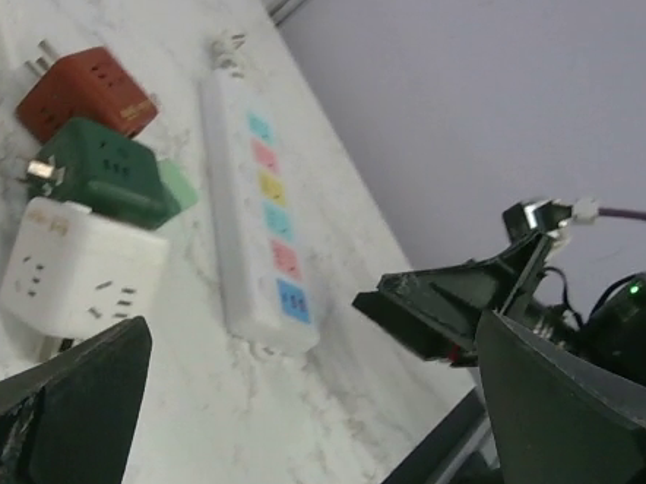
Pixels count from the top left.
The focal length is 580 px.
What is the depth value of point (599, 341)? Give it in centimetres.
About 42 centimetres.
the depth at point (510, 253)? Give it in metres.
About 0.40 metres.
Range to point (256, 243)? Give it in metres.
About 0.46 metres.
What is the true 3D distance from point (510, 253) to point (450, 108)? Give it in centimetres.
About 51 centimetres.
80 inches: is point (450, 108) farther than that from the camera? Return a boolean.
False
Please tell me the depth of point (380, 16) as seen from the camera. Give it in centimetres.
About 92 centimetres.
